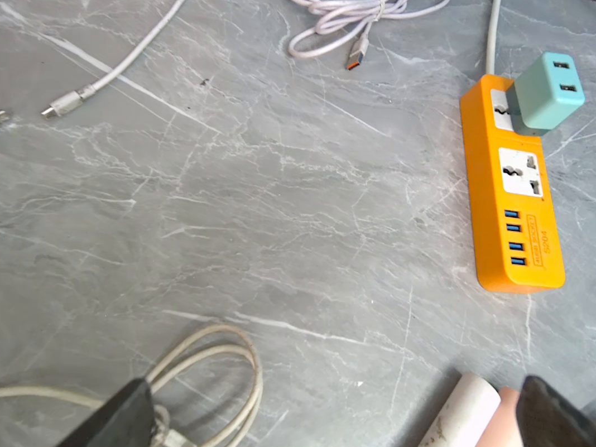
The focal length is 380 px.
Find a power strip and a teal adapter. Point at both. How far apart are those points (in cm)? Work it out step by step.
Power strip: at (514, 222), depth ≈ 26.4 cm
Teal adapter: at (544, 95), depth ≈ 25.9 cm
Offset in the image plane ≈ 8.5 cm
Depth offset = 26.4 - 25.9 = 0.5 cm
Straight-line distance = sqrt(offset in the image plane^2 + depth offset^2) = sqrt(8.5^2 + 0.5^2) = 8.5 cm
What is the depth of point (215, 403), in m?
0.21
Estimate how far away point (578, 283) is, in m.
0.29
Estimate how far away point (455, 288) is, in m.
0.27
